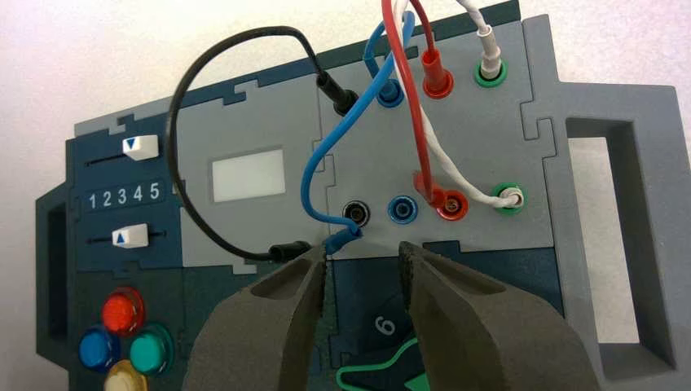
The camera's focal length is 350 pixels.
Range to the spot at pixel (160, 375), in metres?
0.210
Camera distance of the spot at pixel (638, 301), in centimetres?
14.4
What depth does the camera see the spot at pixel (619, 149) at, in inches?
5.8
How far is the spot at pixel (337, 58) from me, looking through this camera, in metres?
0.183
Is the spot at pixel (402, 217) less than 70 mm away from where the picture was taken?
No.
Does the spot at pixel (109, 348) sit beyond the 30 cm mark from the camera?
No.
